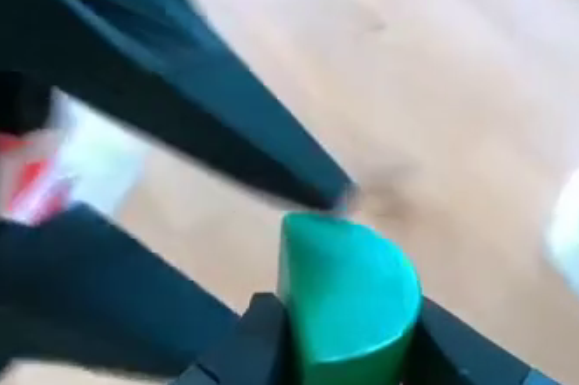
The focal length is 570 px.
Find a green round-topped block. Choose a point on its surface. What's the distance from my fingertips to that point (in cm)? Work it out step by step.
Where the fingertips would meet: pixel (348, 322), depth ≈ 11.0 cm
Green round-topped block: pixel (340, 340), depth ≈ 8.4 cm
Ahead = object depth − fingertip depth = 8.4 − 11.0 = -2.6 cm
Right of the fingertips ≈ -0.3 cm
Down from the fingertips ≈ -0.2 cm
Straight-line distance = √(ahead² + right² + down²) = √((-2.6)² + (-0.3)² + (-0.2)²) = 2.6 cm
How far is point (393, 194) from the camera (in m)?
0.337
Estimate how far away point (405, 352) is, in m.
0.090
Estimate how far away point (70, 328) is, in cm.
11.4
